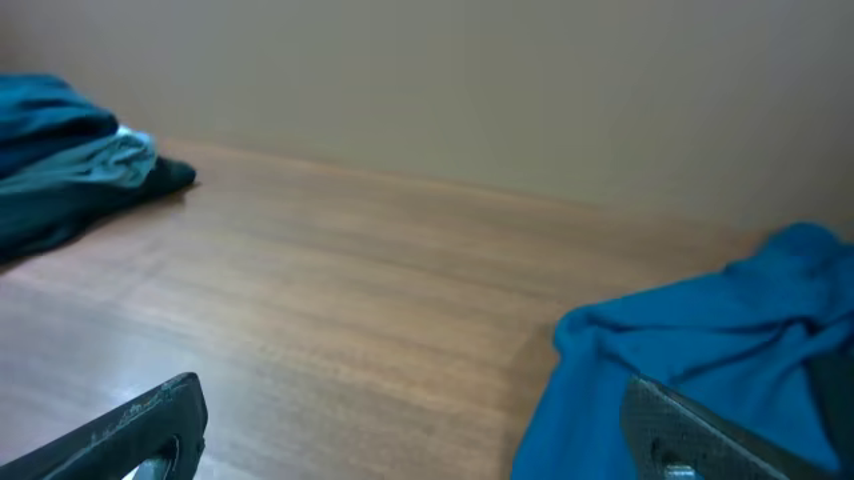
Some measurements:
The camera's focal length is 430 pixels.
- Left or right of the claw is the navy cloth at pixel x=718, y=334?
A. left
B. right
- B. right
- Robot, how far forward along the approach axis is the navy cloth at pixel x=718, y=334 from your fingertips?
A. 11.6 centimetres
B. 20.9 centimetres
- B. 20.9 centimetres
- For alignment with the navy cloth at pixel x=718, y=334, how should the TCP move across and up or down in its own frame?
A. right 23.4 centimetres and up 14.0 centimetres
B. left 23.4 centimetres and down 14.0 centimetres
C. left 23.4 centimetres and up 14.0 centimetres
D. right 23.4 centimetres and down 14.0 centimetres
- D. right 23.4 centimetres and down 14.0 centimetres
